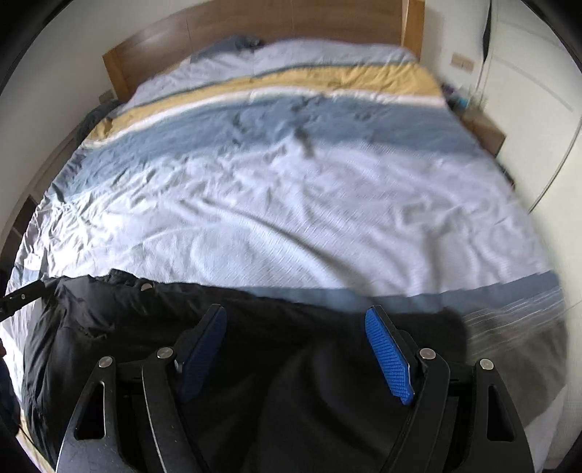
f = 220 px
How far back from the lens is the spot at pixel [319, 212]? Tell me briefly.
I'd say 309 mm.
How far back from the lens is the spot at pixel [455, 225]? Tell me briefly.
I'd say 286 mm.
How far back from the lens is the spot at pixel [259, 111]? Tell me briefly.
I'd say 518 mm.
How far back from the lens is the spot at pixel [192, 272]? Tell me briefly.
I'd say 281 mm.
How far back from the lens is the spot at pixel [262, 147]? Tell me briefly.
I'd say 414 mm.
